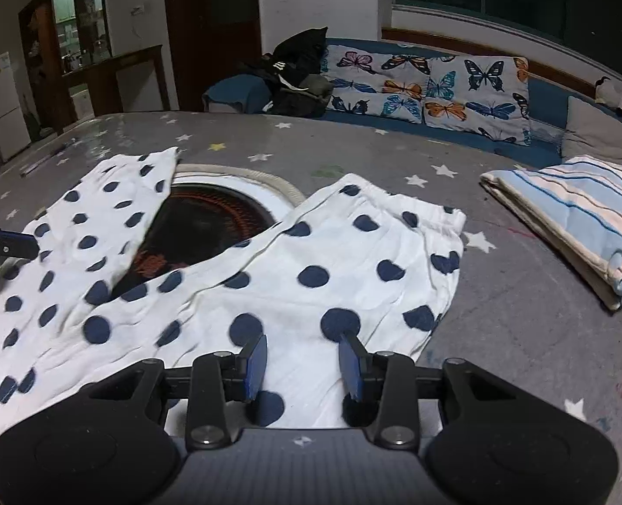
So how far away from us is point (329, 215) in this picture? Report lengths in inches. 10 inches.
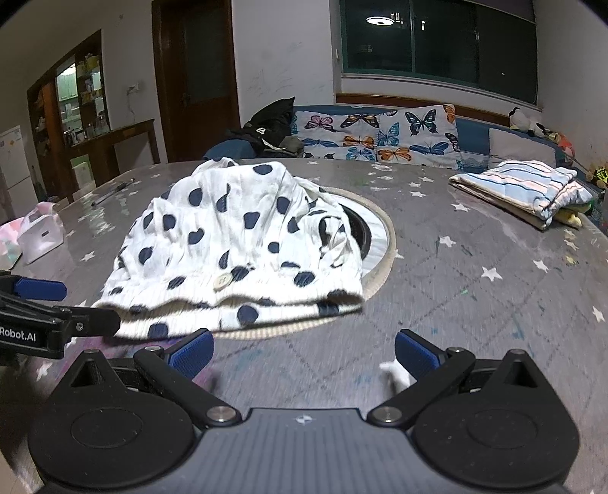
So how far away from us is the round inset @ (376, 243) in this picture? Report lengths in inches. 11 inches.
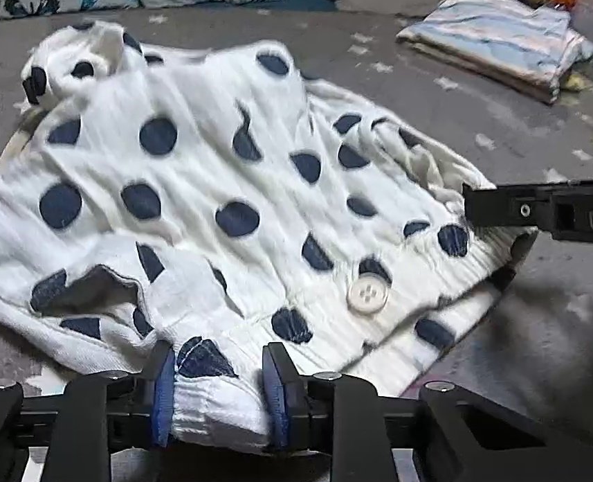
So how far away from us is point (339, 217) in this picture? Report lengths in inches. 10 inches.
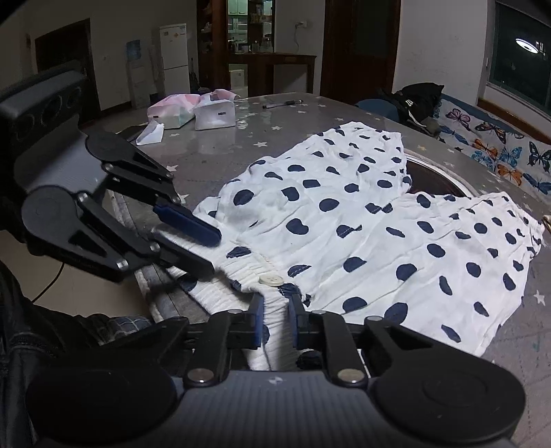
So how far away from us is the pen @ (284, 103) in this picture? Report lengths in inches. 26 inches.
